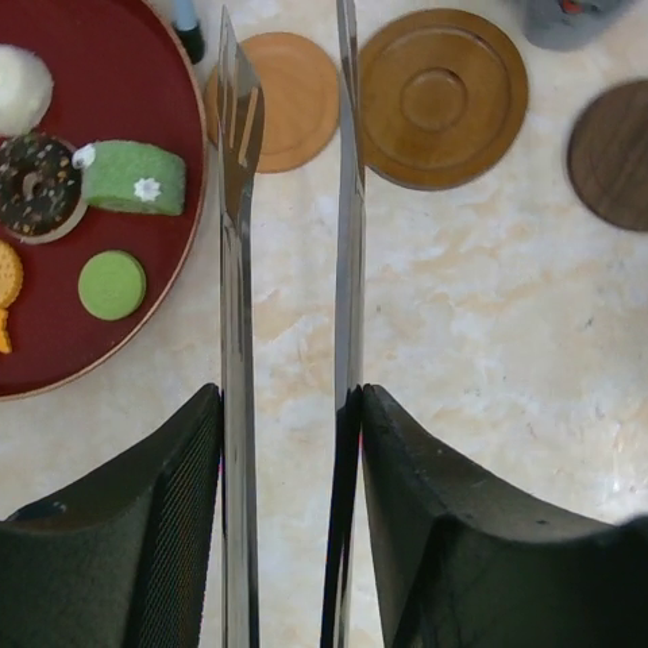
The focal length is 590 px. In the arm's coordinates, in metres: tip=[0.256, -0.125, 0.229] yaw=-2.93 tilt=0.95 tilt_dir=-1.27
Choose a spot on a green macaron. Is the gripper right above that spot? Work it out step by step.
Green macaron: pixel (112, 277)
Spot straight below the gripper: (338, 382)
Gap right in the picture ~ -0.144 m
Gap up in the picture ~ 0.068 m
Picture right, in the arm's axes = (cos(yaw), sin(yaw)) = (cos(-2.93), sin(-2.93)) = (-0.978, -0.210)
Picture up, in the arm's axes = (-sin(yaw), cos(yaw)) = (0.210, -0.978)
Move = gap right * picture right + gap up * picture up = -0.144 * (-0.978, -0.210) + 0.068 * (0.210, -0.978) = (0.155, -0.036) m
New position = tip + move = (0.256, -0.125) + (0.155, -0.036) = (0.411, -0.161) m
Length of the move = sqrt(0.155**2 + (-0.036)**2) = 0.159 m
Lined up (within 0.02 m)? 0.159 >= 0.02, so no
